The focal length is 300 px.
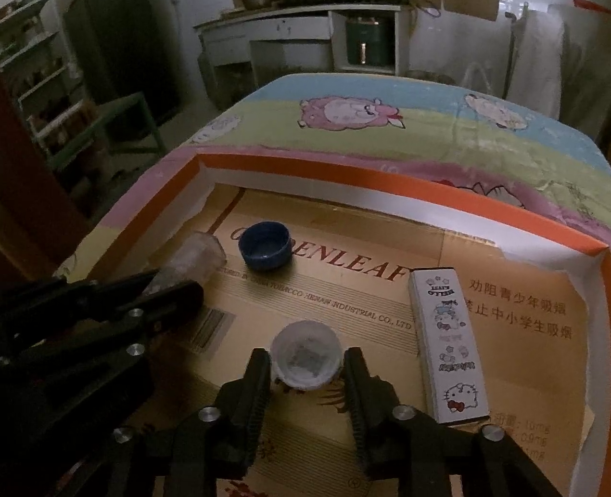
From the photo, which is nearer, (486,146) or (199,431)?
(199,431)

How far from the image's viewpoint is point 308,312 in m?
0.145

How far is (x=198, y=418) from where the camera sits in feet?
0.228

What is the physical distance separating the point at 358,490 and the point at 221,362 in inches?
3.42

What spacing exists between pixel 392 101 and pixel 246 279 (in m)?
0.286

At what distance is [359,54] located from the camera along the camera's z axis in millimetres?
1311

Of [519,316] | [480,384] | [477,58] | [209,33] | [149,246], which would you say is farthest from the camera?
[209,33]

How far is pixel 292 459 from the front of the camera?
10.0cm

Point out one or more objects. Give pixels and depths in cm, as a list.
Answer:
- blue cap (264, 245): 17.2 cm
- orange-rimmed tray (434, 210): 16.3 cm
- stiff white carton (452, 345): 10.9 cm
- white cap (306, 352): 11.6 cm

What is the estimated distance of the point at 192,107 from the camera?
2313mm

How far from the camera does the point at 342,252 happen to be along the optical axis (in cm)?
16.8

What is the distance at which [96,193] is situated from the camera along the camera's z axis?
1.396 m

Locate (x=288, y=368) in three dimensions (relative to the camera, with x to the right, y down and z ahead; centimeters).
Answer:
(-0.7, 4.7, 11.1)

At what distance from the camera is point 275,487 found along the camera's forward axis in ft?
0.303

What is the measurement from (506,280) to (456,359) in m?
0.069

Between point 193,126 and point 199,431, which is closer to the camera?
point 199,431

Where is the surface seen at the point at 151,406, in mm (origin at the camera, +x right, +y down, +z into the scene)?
(-79, 77, 120)

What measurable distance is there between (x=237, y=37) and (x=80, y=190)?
127.2 centimetres
